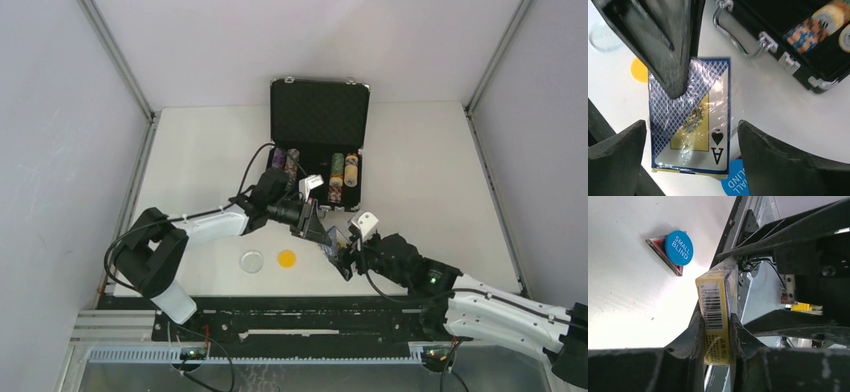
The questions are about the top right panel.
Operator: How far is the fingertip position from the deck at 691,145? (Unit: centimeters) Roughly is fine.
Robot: 2cm.
